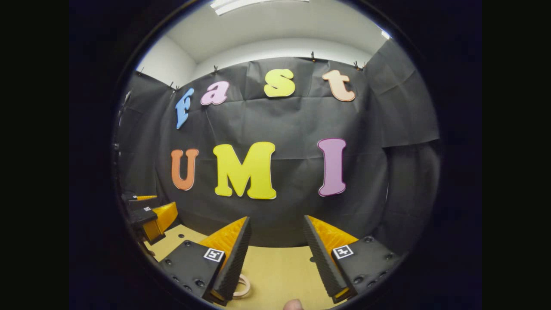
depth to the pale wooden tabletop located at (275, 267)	53.8 cm
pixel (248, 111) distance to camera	72.1 cm
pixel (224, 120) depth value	74.3 cm
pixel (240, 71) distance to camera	72.4 cm
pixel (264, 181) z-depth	71.5 cm
